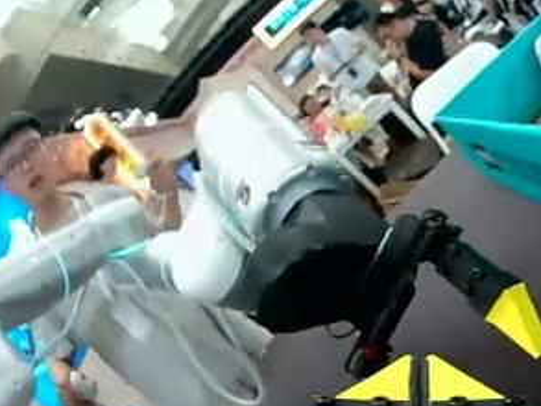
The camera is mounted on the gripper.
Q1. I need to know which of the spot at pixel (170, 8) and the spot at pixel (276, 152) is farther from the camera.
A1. The spot at pixel (170, 8).

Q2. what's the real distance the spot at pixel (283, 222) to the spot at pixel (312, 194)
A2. Approximately 29 mm.

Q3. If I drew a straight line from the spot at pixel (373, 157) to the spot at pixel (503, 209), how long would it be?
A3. Approximately 2410 mm.

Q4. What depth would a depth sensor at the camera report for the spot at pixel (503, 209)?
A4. Approximately 477 mm.

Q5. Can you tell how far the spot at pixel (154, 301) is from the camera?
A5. Approximately 916 mm.

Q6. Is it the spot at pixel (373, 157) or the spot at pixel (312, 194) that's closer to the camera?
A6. The spot at pixel (312, 194).

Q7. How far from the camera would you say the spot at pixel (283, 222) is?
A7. Approximately 285 mm.

